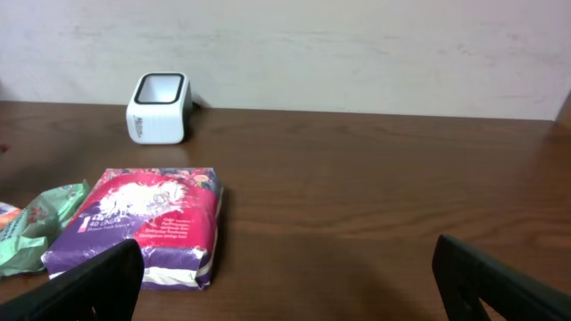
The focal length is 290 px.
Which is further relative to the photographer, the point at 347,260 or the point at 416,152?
the point at 416,152

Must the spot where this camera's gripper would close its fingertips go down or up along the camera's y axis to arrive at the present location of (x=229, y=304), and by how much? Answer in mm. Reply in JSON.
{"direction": "down", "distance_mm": 90}

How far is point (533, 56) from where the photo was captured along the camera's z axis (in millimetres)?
534

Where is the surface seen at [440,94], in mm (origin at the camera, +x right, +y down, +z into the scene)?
(316, -131, 577)

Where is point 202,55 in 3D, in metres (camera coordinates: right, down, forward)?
(-0.154, -0.198, 0.552)

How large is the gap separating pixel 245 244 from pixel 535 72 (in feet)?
2.070

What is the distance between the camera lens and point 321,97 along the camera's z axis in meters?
0.591

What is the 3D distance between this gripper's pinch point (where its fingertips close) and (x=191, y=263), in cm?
16.6

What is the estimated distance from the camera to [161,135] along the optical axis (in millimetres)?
466

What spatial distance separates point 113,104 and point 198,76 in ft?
0.668

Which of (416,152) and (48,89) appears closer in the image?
(416,152)

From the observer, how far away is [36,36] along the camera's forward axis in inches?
21.36

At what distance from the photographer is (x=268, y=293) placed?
0.257 metres

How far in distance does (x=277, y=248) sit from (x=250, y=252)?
29mm

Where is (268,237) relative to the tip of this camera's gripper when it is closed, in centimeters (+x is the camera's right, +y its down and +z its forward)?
(-1.6, 5.0, 21.9)

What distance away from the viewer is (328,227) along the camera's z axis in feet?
1.074

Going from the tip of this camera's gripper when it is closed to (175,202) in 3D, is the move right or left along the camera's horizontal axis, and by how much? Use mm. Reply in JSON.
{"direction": "left", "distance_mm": 99}

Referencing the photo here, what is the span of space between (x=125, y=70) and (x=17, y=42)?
20.1 centimetres

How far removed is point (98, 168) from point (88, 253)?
22.9cm

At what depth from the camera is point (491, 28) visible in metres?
0.510

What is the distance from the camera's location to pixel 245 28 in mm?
524

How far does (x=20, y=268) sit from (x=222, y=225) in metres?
0.176

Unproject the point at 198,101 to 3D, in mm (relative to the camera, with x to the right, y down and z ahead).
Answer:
(-176, -121, 603)

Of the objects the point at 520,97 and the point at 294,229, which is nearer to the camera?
the point at 294,229

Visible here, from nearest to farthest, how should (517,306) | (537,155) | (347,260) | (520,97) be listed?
(517,306)
(347,260)
(537,155)
(520,97)

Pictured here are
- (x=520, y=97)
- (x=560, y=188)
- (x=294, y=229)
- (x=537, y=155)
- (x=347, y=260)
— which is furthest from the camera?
(x=520, y=97)

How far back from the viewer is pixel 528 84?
56.0 cm
